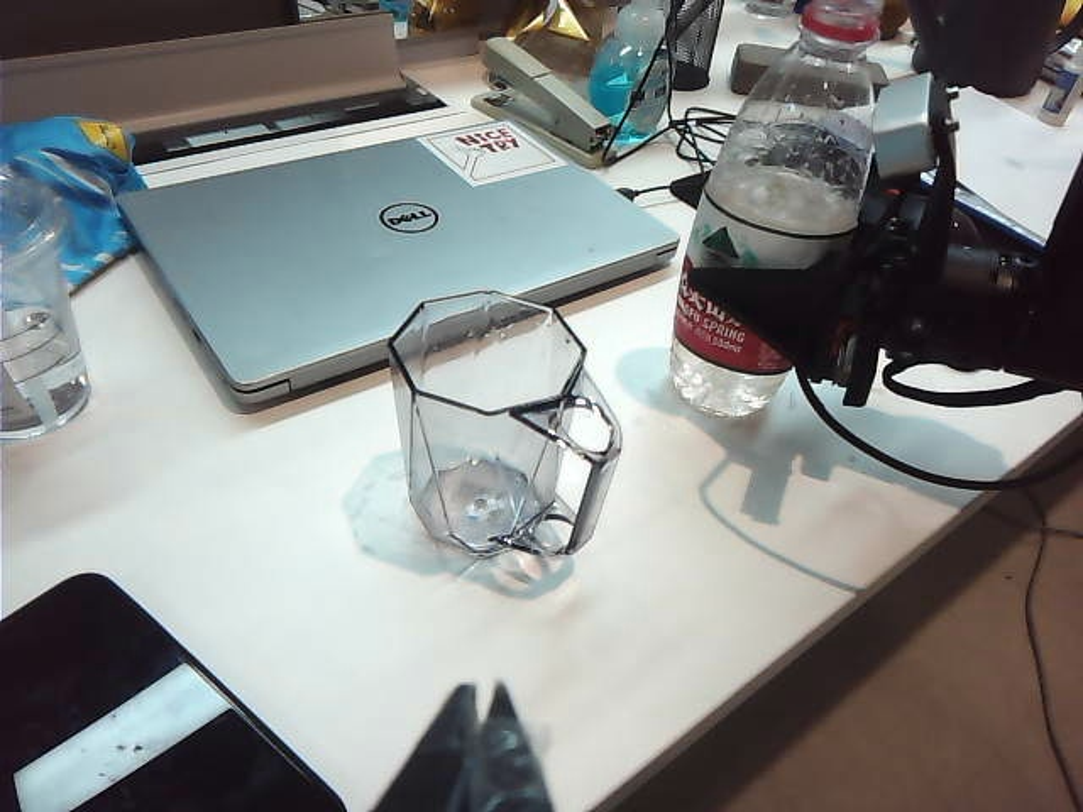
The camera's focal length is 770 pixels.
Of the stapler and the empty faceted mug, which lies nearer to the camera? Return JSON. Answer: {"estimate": "empty faceted mug"}
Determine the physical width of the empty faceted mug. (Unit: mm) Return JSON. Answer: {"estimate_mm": 89}
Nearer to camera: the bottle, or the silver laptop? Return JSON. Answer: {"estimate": "bottle"}
